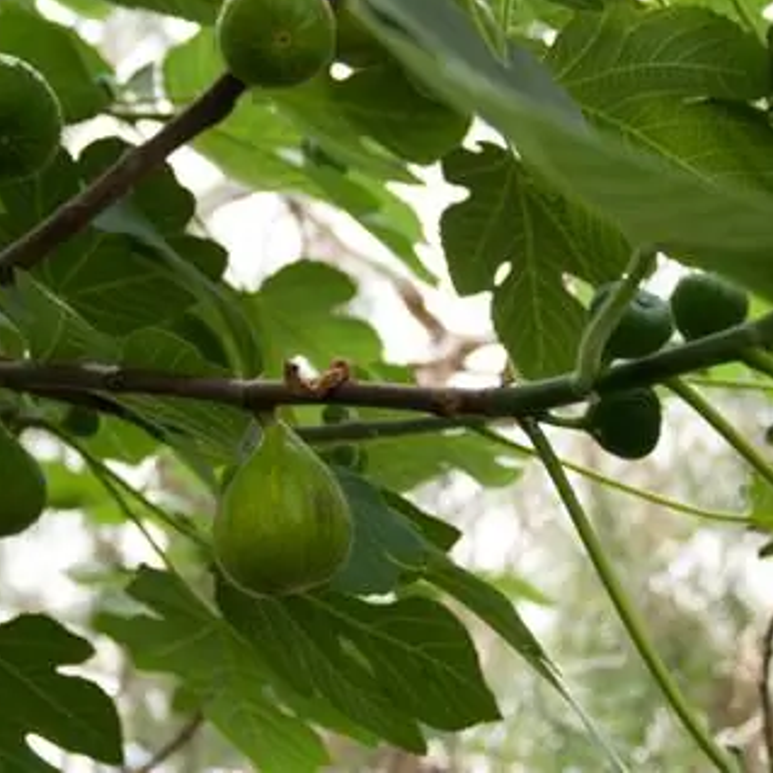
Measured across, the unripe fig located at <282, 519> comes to 39 mm.
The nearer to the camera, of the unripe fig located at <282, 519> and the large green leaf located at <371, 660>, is the unripe fig.
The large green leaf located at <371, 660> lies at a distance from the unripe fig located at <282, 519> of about 191 mm.
